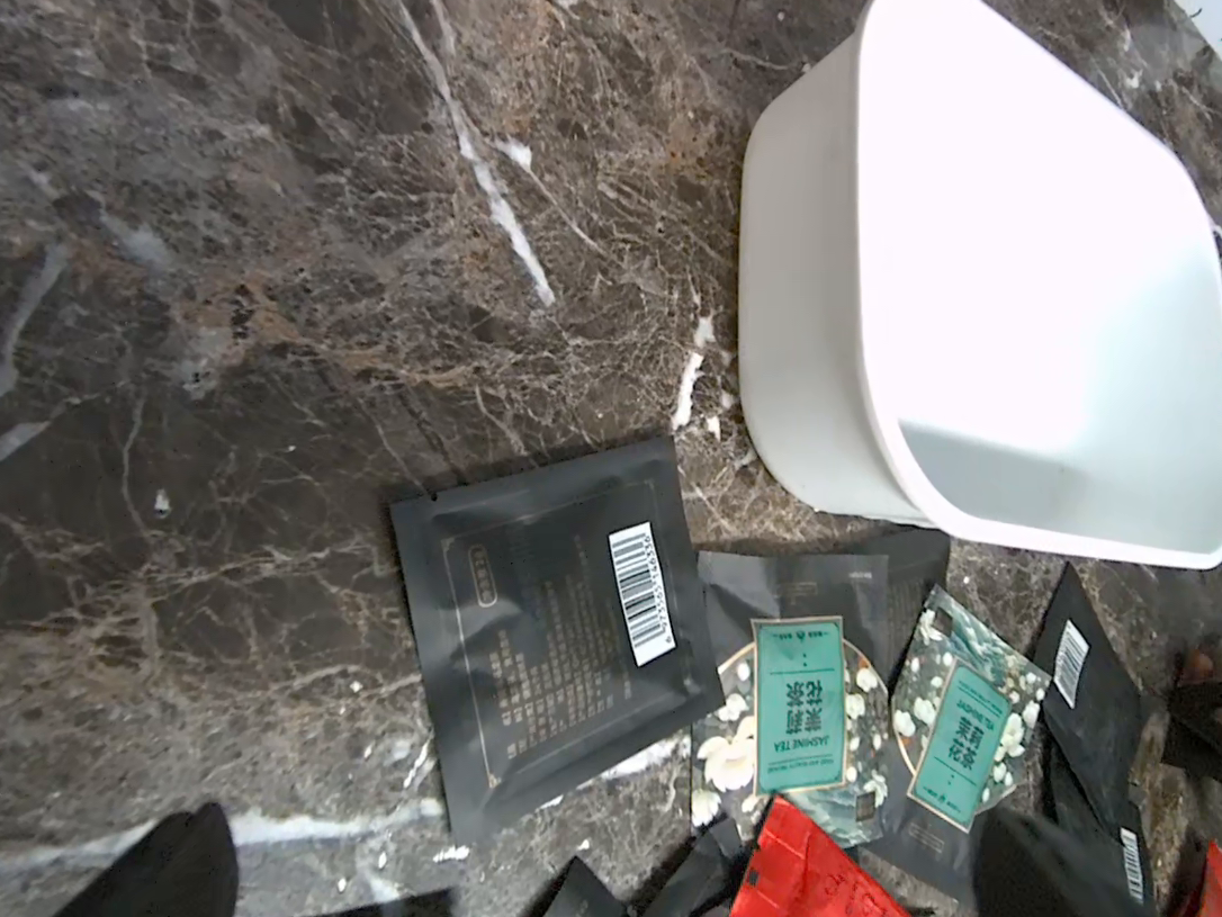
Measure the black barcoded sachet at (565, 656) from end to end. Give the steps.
Physical size ~ 7.9 cm
Opposite edges: (524, 473), (593, 778)
Size in pixels = sqrt((593 - 524)**2 + (778 - 473)**2) = 313 px
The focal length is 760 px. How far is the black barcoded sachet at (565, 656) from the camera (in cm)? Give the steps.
Depth = focal length * physical size / size in pixels = 760 * 7.9 / 313 = 19.2 cm
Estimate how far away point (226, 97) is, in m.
0.175
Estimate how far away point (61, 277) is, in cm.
15.3
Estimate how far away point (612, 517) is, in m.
0.216
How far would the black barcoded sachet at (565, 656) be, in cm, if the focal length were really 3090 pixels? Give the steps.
Depth = focal length * physical size / size in pixels = 3090 * 7.9 / 313 = 78.0 cm
